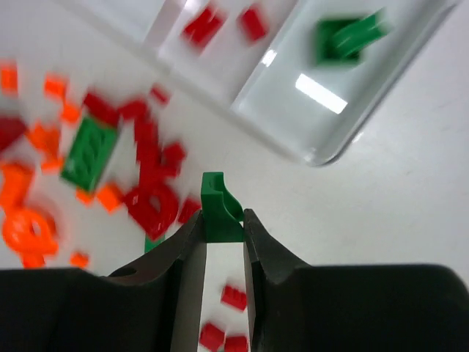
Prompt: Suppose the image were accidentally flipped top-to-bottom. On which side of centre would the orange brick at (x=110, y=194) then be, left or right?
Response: left

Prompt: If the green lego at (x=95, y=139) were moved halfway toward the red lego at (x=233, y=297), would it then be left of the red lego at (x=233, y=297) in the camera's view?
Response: yes

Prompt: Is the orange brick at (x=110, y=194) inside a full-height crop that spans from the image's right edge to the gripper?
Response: no

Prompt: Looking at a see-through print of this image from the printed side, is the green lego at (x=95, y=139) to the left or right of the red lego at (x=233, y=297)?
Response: left

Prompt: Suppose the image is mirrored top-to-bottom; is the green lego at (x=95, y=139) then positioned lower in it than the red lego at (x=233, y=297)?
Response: yes

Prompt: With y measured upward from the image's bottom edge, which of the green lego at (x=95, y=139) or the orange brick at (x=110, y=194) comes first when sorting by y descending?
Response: the green lego

